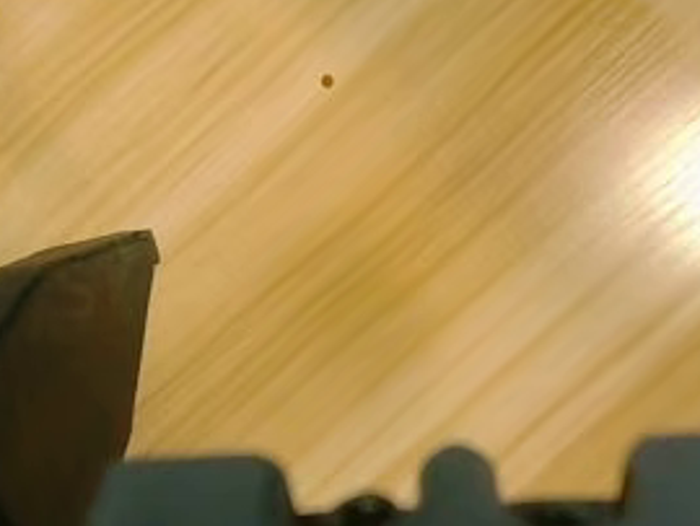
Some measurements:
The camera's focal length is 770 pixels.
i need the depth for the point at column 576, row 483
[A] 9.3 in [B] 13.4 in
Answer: [A]
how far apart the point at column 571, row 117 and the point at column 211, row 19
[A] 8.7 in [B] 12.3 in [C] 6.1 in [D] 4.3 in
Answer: [D]
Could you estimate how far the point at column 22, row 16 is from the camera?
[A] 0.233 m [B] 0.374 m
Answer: [A]
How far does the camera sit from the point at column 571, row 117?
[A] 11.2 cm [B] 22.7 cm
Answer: [B]
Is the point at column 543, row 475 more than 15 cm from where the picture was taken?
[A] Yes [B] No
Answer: [A]
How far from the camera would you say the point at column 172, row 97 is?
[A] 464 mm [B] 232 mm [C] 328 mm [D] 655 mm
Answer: [B]
